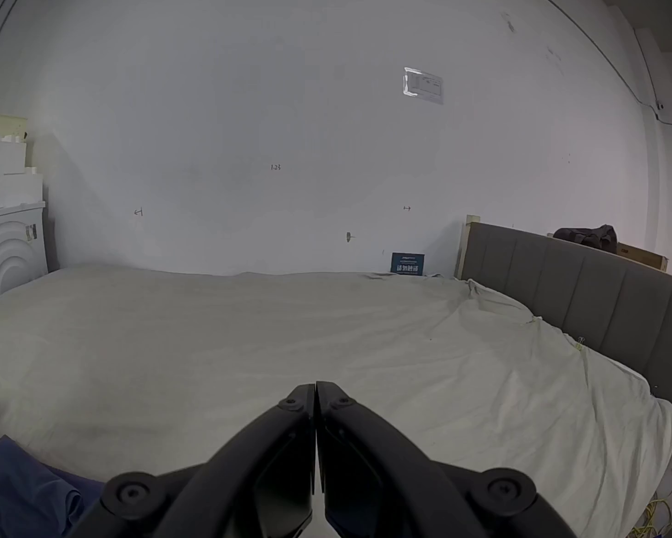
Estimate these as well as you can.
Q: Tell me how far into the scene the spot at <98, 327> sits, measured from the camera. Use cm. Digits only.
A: 46.0
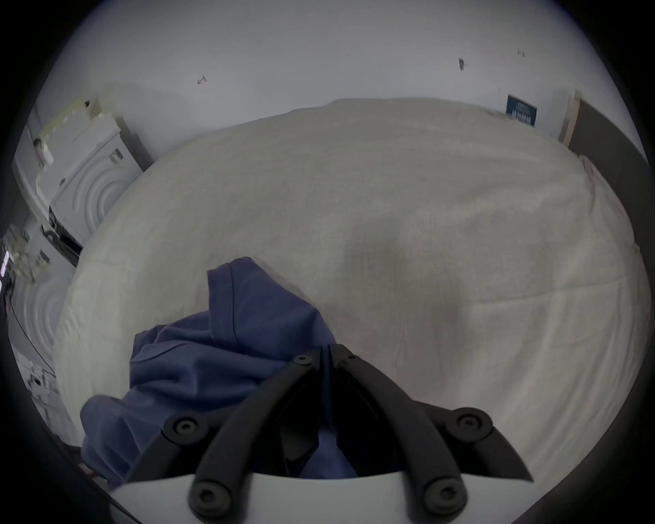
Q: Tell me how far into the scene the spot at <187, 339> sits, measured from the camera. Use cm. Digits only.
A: 12.2
